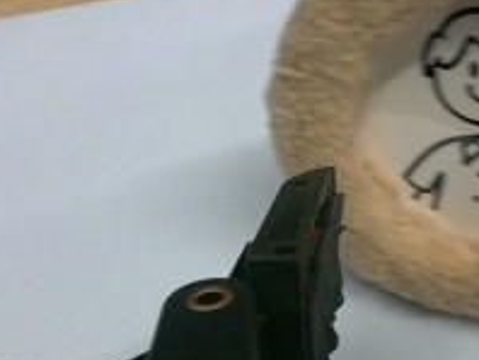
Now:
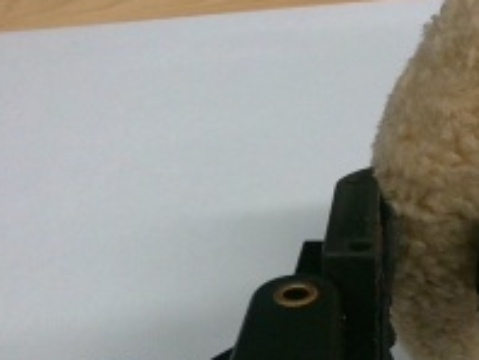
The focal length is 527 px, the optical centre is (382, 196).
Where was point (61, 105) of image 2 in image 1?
out of view
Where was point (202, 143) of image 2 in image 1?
[73, 125]
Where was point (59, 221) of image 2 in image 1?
out of view
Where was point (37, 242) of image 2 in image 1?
out of view
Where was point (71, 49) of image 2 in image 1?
out of view
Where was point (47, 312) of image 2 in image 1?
out of view
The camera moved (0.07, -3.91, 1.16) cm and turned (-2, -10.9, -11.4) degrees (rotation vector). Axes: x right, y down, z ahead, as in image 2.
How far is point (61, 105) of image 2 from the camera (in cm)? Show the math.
Match in image 1: out of view, so can't triangulate
Depth by eye ≈ 26.6 cm
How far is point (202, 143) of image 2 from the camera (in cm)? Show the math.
Match in image 1: (73, 125)
Lens distortion: small
Corrected for the turn = (73, 125) rotated by (2, 10.9, 11.4) degrees = (213, 67)
Parallax in y = 67 − 143 = -76 px
Pixels from centre = 67 − 196 = -129 px
Depth = (focal length × move down − pixels from centre × move ahead) ÷ parallax = (527 × (-3.91) − (-129) × 1.16) ÷ (-76) = (-2060.57 − (-149.64)) ÷ (-76) = -1910.93 ÷ (-76) = 25.1 cm
